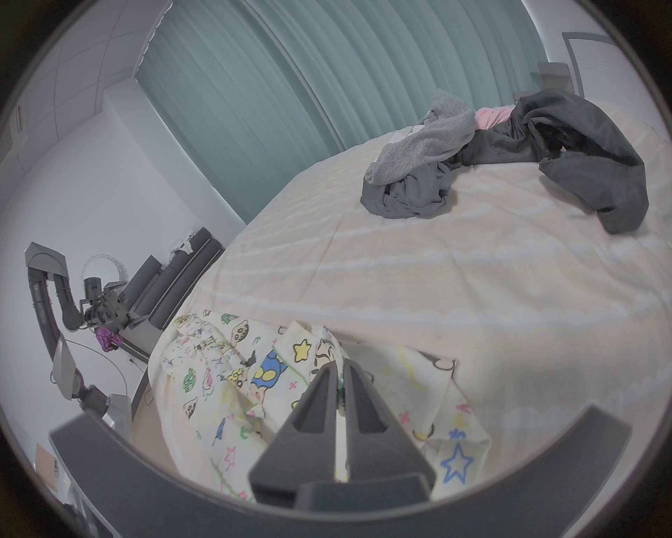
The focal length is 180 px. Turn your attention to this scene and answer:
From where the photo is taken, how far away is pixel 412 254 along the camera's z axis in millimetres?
216

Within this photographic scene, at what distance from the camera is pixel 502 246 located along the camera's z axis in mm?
151

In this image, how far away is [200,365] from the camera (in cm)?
24.2

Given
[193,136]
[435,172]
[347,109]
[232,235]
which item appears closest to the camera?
[435,172]

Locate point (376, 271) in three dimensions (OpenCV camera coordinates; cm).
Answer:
(5.1, 0.4, 22.7)

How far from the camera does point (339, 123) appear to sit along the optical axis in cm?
111.7

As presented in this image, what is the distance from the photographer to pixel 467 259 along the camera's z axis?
167 mm

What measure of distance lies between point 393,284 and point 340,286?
7.2cm

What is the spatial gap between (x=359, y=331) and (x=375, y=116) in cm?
143.0

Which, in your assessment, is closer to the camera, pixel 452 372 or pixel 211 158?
pixel 452 372

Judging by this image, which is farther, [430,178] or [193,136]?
[193,136]

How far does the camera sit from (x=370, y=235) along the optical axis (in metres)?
0.285

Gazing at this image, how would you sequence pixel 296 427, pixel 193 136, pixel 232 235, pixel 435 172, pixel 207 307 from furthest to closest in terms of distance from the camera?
pixel 232 235 > pixel 193 136 > pixel 207 307 > pixel 435 172 > pixel 296 427

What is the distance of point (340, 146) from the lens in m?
1.260

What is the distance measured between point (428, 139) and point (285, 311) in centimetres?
34.6

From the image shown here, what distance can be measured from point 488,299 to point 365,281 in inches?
5.41

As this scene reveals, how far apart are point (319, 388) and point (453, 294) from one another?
0.485 ft

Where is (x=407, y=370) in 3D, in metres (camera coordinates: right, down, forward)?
(0.051, 0.072, 0.113)

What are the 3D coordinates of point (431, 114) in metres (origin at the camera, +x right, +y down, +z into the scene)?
(0.205, -0.329, 0.284)

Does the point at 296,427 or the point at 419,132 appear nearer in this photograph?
the point at 296,427

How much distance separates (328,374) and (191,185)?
2.538 meters

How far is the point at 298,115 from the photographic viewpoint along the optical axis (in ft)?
3.720

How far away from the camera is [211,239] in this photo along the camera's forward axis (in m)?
1.917
